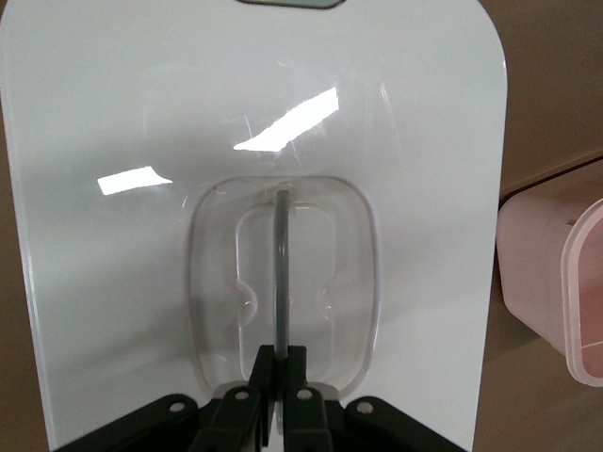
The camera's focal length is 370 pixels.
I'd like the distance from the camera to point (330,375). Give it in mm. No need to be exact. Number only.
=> 199
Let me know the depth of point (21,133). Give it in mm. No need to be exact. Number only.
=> 149
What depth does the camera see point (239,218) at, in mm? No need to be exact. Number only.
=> 175
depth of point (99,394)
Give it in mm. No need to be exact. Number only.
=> 176
